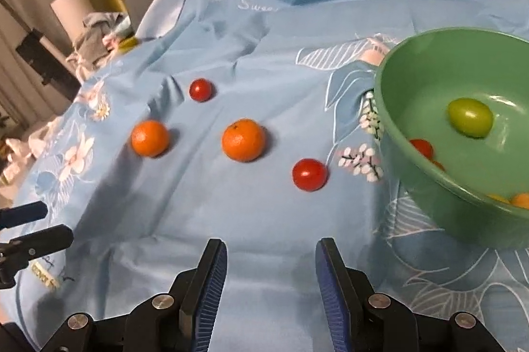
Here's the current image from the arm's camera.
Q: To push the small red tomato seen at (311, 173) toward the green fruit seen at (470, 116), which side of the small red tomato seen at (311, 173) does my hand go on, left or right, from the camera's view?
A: left
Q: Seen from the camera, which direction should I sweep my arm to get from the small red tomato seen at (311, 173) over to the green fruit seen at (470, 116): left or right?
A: right
